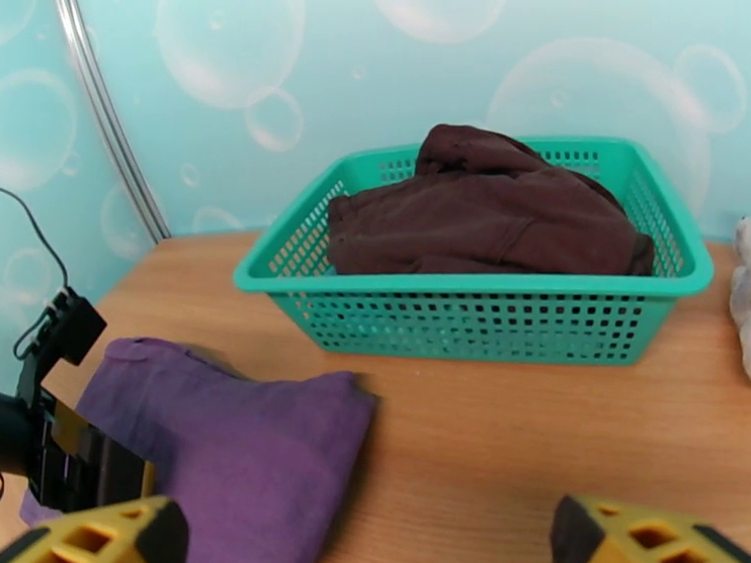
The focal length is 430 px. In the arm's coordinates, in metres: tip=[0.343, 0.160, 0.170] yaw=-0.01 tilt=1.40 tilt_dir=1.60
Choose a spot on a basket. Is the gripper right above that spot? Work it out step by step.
Basket: pixel (480, 316)
Going straight down, the gripper lands: below the image
Offset right in the image ≈ 0.051 m
Offset up in the image ≈ 0.176 m
Image right, in the arm's axes = (cos(yaw), sin(yaw)) = (cos(-0.01), sin(-0.01)) = (1.000, -0.010)
Image up, in the arm's axes = (-sin(yaw), cos(yaw)) = (0.010, 1.000)
Move = offset right · image right + offset up · image up = 0.051 · (1.000, -0.010) + 0.176 · (0.010, 1.000) = (0.053, 0.175) m
New position = tip + move = (0.343, 0.160) + (0.053, 0.175) = (0.396, 0.335) m
Distance to move = √(0.053² + 0.175²) = 0.183 m
Lined up (within 0.02 m)? 0.183 ≥ 0.02, so no
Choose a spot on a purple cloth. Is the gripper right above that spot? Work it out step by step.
Purple cloth: pixel (254, 457)
Going straight down, the gripper lands: below the image
Offset right in the image ≈ -0.122 m
Offset up in the image ≈ 0.129 m
Image right, in the arm's axes = (cos(yaw), sin(yaw)) = (cos(-0.01), sin(-0.01)) = (1.000, -0.010)
Image up, in the arm's axes = (-sin(yaw), cos(yaw)) = (0.010, 1.000)
Move = offset right · image right + offset up · image up = -0.122 · (1.000, -0.010) + 0.129 · (0.010, 1.000) = (-0.121, 0.130) m
New position = tip + move = (0.343, 0.160) + (-0.121, 0.130) = (0.222, 0.290) m
Distance to move = √((-0.121)² + 0.130²) = 0.178 m
Lined up (within 0.02 m)? 0.178 ≥ 0.02, so no
